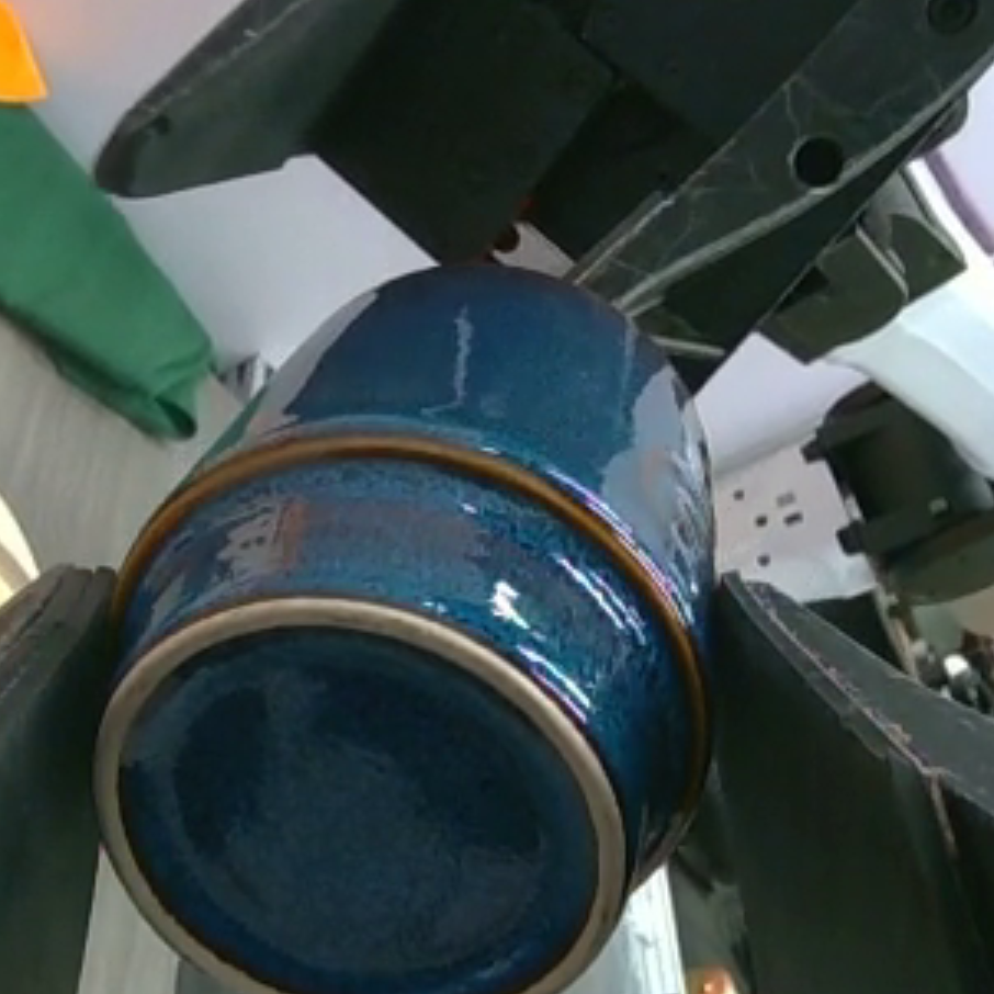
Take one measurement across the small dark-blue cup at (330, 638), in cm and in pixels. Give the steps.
Real size: about 5.7 cm
Endpoints: (123, 610), (704, 689)
Size in the image = sqrt((704 - 123)^2 + (689 - 610)^2) = 586 px
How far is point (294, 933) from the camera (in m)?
0.125
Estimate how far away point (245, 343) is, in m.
0.905
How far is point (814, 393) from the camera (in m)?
0.846
